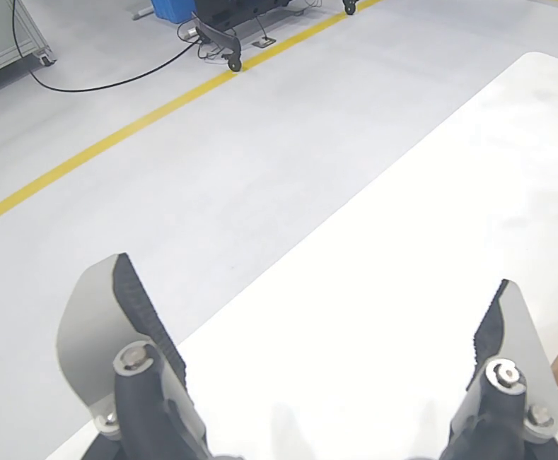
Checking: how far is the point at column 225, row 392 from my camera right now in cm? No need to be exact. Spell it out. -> twenty-eight centimetres
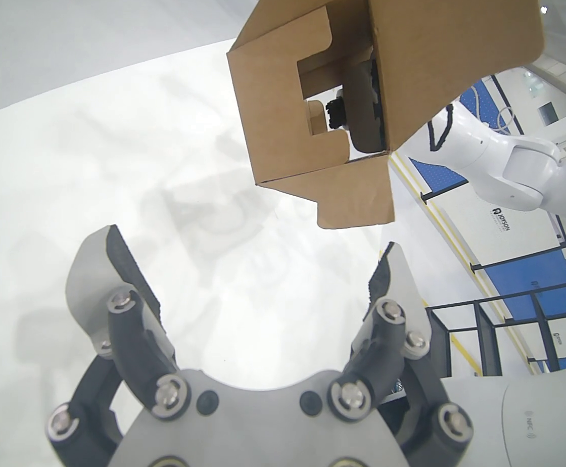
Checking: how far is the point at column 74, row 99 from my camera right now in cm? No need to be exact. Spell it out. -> twenty-three centimetres
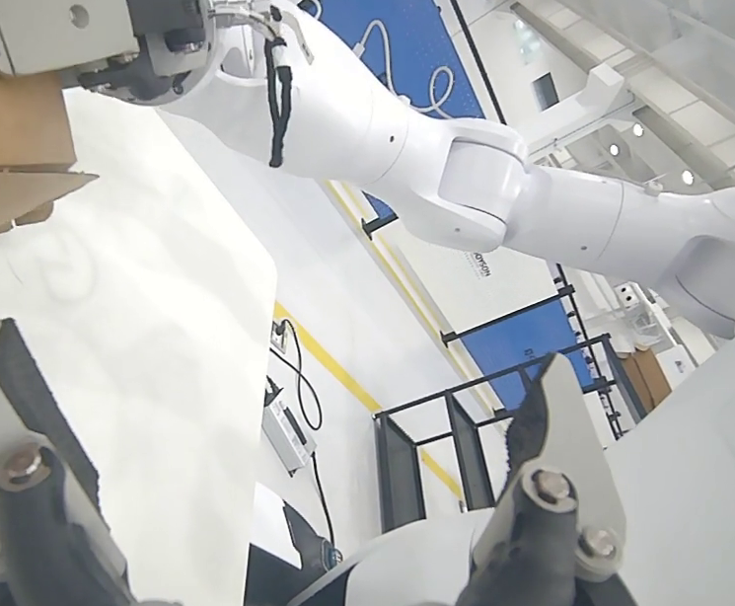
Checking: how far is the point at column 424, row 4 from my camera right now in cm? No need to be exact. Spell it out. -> two hundred sixty-six centimetres
